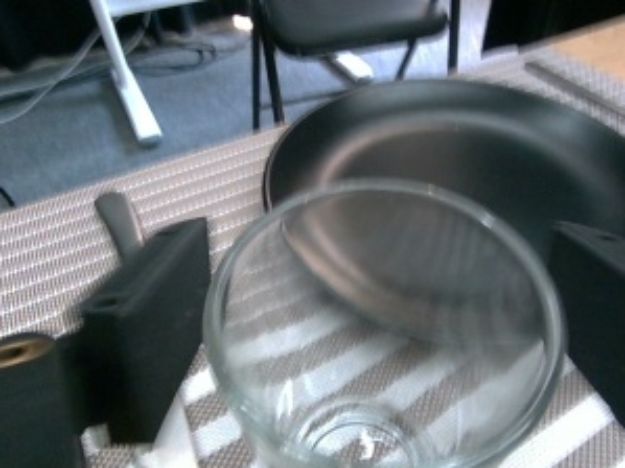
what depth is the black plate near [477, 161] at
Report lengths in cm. Maybe 27.1 cm.
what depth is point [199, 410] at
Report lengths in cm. Maybe 18.2 cm.
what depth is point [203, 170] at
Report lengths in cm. Maybe 29.2 cm.
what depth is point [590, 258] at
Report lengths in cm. Maybe 8.2 cm.
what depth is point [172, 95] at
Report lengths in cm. Maybe 157.1 cm.
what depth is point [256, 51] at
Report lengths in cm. Maybe 101.8 cm.
